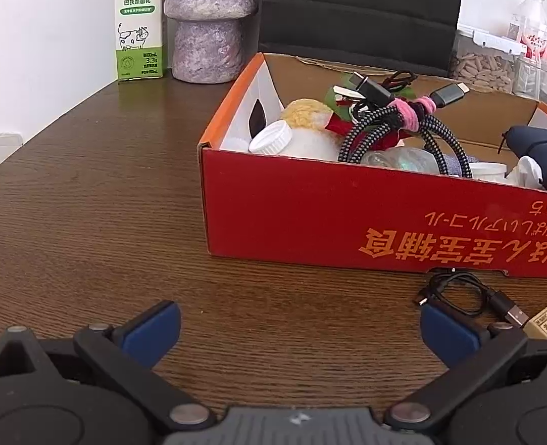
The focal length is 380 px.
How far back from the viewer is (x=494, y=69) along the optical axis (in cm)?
42.3

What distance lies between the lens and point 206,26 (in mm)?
452

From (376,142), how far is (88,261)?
192 millimetres

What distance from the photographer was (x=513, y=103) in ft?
1.148

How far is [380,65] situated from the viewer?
1.471 ft

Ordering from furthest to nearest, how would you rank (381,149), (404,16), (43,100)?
(43,100)
(404,16)
(381,149)

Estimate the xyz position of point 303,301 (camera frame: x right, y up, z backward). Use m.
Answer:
(0.016, -0.042, -0.198)

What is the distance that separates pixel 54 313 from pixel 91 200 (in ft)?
0.358

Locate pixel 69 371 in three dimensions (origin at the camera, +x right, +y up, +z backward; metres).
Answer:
(-0.054, -0.039, -0.084)

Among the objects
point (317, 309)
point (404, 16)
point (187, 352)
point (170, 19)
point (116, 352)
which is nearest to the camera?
point (116, 352)

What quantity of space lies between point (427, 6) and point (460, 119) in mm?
159

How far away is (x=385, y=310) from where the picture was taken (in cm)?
19.4

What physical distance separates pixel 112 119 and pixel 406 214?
0.343 metres

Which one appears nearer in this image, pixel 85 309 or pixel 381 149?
pixel 85 309

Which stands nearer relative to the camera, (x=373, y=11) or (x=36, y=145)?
(x=36, y=145)

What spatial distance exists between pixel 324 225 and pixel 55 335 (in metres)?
0.155

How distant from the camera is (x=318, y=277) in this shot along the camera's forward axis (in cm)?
21.3

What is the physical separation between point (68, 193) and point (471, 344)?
11.34 inches

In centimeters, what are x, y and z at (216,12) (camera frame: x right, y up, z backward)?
(-7.7, 26.6, -42.6)

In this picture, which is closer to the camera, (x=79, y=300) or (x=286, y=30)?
(x=79, y=300)

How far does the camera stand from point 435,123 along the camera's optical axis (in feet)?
0.685

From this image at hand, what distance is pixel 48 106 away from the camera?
0.663 m

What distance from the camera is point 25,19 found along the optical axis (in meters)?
0.553
